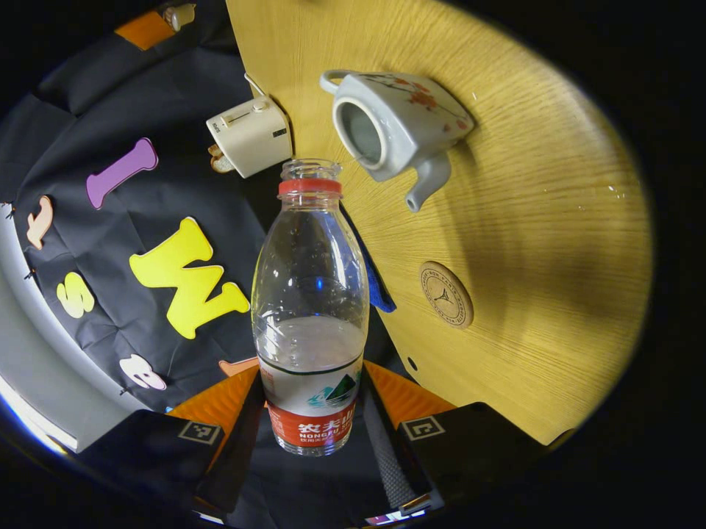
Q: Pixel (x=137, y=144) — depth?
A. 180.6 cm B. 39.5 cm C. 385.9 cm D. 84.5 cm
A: B
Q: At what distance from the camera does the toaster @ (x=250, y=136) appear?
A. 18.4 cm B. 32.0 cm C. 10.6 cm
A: B
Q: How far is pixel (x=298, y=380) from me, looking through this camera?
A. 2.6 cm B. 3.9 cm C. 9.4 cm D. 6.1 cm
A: C
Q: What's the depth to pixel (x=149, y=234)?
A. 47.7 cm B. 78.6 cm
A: A
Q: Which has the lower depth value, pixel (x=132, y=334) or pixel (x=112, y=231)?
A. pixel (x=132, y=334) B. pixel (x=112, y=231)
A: B
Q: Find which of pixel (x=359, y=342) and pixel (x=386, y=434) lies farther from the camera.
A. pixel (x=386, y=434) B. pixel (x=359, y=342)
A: B
